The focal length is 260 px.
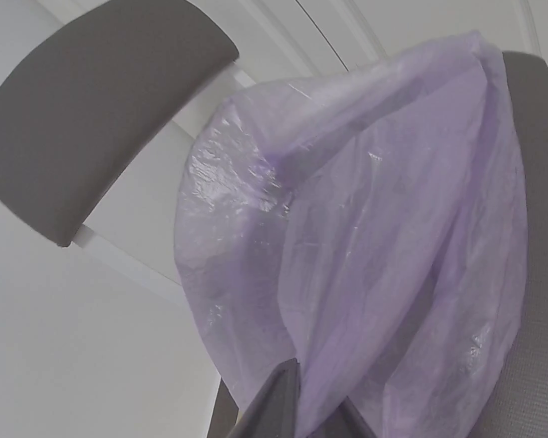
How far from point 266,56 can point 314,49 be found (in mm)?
90

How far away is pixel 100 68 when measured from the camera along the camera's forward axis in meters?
0.269

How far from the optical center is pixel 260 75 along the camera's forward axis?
0.483 metres

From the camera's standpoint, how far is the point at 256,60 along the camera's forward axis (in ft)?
1.506

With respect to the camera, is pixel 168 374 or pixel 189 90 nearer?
pixel 189 90

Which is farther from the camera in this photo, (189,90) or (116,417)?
(116,417)

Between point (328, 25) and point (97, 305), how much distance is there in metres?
0.716

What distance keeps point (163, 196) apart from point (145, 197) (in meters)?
0.054

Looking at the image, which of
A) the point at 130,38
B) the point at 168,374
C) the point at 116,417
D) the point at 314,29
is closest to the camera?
the point at 130,38

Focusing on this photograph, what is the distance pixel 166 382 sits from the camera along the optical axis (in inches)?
22.41

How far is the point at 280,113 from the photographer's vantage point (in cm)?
21.4

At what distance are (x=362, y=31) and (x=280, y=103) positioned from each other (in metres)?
0.302

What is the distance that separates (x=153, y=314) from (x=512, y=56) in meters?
0.832

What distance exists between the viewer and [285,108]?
21.6 centimetres

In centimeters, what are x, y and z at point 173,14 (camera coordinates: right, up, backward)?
(-15.7, 30.7, -32.3)

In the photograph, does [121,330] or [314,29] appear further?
[121,330]

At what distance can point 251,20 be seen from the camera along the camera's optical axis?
0.398 m

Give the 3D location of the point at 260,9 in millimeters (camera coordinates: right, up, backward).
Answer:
(-30, 363, -380)

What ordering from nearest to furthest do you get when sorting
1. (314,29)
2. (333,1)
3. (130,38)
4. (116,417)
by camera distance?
(130,38)
(333,1)
(314,29)
(116,417)

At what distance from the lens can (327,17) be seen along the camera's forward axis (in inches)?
14.51

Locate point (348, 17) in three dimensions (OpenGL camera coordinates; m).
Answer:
(0.116, 0.339, -0.359)

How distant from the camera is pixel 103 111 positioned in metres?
0.271

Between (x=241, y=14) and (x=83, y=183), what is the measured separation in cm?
37.9
